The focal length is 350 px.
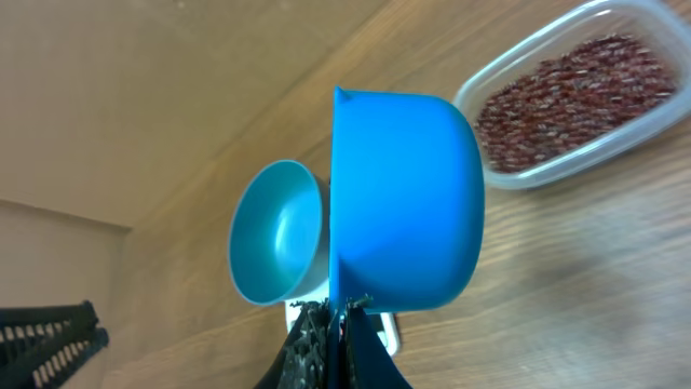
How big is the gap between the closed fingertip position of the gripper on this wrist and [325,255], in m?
0.264

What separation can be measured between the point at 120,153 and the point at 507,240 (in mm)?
746

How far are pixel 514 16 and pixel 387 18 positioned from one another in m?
0.197

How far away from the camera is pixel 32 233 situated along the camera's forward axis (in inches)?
33.32

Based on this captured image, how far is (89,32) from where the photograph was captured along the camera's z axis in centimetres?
50.8

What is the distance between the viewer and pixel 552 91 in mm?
288

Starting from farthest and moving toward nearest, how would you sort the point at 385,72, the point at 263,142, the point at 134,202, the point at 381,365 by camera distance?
the point at 134,202
the point at 263,142
the point at 385,72
the point at 381,365

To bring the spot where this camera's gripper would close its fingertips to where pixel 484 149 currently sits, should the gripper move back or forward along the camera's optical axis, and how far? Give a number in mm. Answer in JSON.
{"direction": "forward", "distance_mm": 223}

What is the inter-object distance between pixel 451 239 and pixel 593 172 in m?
0.272

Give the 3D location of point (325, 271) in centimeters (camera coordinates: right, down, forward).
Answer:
(-1.8, 8.3, 36.9)

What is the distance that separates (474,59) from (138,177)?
0.744m

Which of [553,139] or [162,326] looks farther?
[162,326]

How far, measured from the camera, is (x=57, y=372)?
29.5 centimetres

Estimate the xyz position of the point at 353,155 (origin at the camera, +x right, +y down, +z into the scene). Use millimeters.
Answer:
(3, -10, 95)

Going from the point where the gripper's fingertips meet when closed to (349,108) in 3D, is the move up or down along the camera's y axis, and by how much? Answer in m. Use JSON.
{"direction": "up", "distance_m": 0.059}

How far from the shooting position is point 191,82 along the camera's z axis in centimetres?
60.7

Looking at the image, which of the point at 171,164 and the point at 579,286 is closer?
the point at 579,286

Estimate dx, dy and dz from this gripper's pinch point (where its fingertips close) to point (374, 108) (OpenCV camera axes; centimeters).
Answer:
(1.0, -6.0, 0.9)

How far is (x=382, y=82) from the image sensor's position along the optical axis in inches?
19.29

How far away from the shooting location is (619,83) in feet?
0.854

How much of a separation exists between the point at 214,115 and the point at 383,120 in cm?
64.4

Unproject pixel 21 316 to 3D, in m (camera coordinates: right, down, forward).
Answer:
(-0.219, 0.084, 0.237)

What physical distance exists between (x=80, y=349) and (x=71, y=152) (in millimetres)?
553

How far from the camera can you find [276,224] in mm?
475

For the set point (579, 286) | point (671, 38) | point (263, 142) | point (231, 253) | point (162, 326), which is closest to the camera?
point (671, 38)

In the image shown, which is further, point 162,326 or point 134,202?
point 134,202

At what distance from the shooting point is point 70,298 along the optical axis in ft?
2.854
